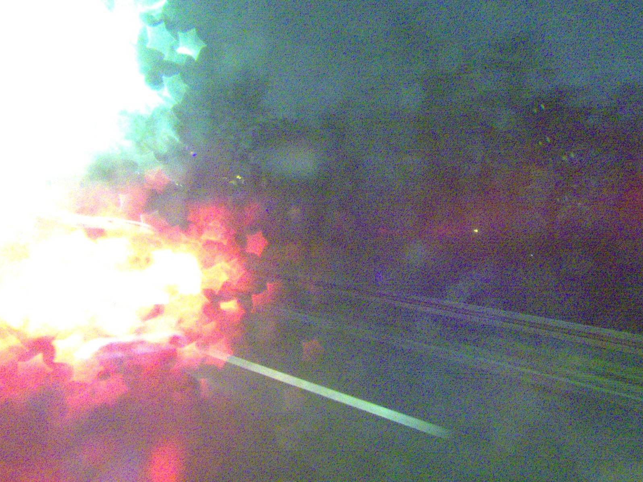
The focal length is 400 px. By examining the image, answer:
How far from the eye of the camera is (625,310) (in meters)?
12.4

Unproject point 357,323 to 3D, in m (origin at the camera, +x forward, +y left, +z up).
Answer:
(8.28, -0.75, -1.66)

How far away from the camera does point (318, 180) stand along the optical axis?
2164cm

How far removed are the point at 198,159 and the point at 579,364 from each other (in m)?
11.7

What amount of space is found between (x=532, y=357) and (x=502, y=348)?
594 millimetres

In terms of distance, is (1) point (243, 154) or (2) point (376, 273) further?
(1) point (243, 154)

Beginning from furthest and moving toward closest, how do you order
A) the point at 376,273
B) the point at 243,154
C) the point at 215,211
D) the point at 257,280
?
the point at 215,211 > the point at 243,154 > the point at 376,273 > the point at 257,280

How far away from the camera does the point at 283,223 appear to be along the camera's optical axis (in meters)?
21.5

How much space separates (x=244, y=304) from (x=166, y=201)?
2960cm

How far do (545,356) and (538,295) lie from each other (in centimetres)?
541

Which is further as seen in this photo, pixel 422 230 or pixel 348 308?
pixel 422 230

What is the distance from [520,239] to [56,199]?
69.9 meters

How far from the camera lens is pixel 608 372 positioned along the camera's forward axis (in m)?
6.72

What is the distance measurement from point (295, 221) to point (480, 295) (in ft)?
36.7

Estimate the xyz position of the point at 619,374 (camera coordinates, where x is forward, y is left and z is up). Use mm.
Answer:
(6687, -5027, -2161)

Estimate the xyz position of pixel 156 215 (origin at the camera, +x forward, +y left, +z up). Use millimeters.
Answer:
(33442, 13945, 2035)

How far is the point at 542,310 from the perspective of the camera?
1389cm

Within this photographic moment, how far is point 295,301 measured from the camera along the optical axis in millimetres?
9896

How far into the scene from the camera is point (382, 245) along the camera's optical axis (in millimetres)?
14481

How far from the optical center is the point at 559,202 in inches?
605

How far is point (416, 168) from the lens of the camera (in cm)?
872

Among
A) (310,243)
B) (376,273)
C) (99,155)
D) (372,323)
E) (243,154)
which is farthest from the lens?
(243,154)

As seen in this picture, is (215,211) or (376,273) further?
(215,211)
